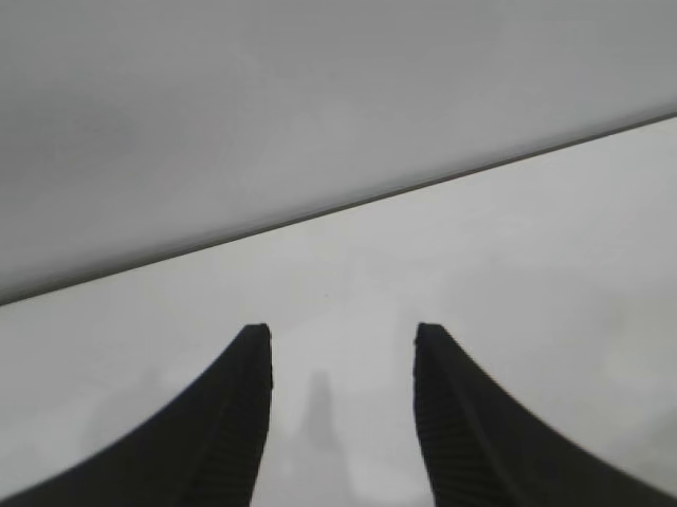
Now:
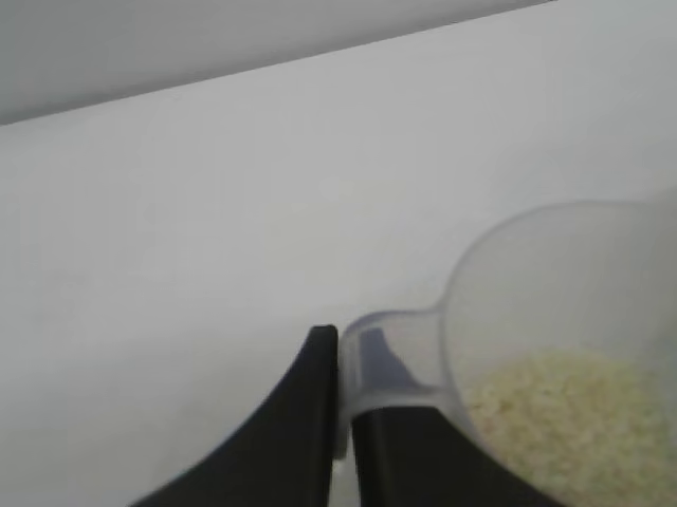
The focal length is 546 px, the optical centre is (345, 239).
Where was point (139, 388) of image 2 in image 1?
out of view
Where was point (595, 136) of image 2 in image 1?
hidden
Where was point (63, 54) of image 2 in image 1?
out of view
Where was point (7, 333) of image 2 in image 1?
out of view
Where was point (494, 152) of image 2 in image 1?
hidden
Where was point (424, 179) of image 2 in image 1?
[355, 475]
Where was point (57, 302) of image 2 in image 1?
out of view
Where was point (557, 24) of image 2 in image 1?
[520, 181]
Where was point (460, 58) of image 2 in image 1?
[409, 236]
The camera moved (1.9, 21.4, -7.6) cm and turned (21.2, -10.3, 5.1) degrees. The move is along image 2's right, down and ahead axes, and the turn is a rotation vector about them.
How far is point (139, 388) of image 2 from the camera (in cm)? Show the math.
Match in image 1: out of view, so can't triangulate
Depth by eye: about 19.2 cm
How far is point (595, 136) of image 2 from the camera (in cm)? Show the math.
Match in image 1: hidden, so can't triangulate
Depth by eye: about 27.6 cm
